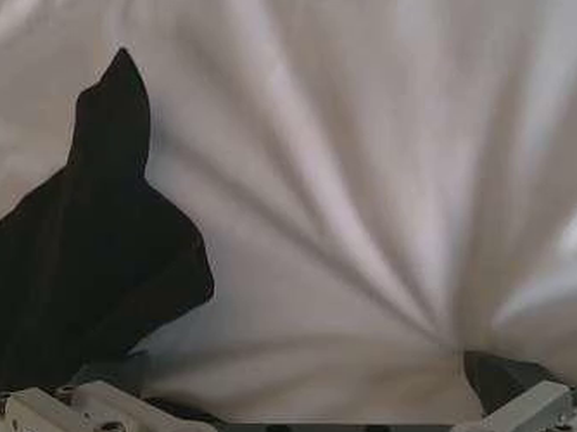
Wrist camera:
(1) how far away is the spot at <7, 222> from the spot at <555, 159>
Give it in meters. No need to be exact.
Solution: 0.28 m
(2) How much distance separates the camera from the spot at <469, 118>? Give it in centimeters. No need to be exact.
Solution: 22 cm
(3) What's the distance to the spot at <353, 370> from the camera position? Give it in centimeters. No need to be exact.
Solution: 22 cm
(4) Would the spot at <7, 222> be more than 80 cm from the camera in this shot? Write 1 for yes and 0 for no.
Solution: 0
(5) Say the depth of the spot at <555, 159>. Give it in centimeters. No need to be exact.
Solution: 20 cm
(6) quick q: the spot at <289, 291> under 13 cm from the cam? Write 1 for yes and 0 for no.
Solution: 0
